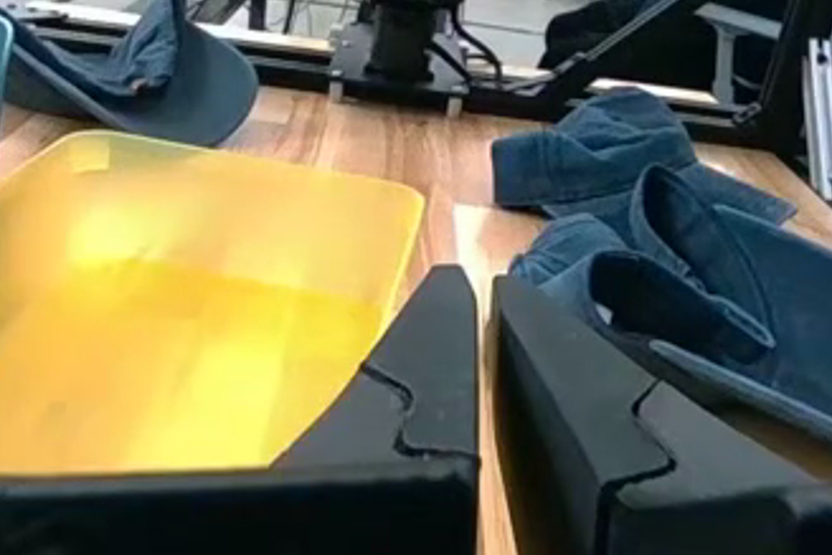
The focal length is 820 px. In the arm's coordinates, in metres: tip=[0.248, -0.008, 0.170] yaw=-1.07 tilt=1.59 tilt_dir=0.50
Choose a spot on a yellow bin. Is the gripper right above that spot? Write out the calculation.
Yellow bin: at (123, 320)
Going straight down, the gripper lands: below the picture
Gap right in the picture ≈ -0.142 m
Gap up in the picture ≈ 0.250 m
Picture right, in the arm's axes = (cos(yaw), sin(yaw)) = (cos(-1.07), sin(-1.07)) = (0.480, -0.877)
Picture up, in the arm's axes = (-sin(yaw), cos(yaw)) = (0.877, 0.480)
Move = gap right × picture right + gap up × picture up = -0.142 × (0.480, -0.877) + 0.250 × (0.877, 0.480) = (0.151, 0.245) m
New position = tip + move = (0.248, -0.008) + (0.151, 0.245) = (0.399, 0.237) m
Length of the move = √(0.151² + 0.245²) = 0.288 m
Lined up (within 0.02 m)? 0.288 ≥ 0.02, so no
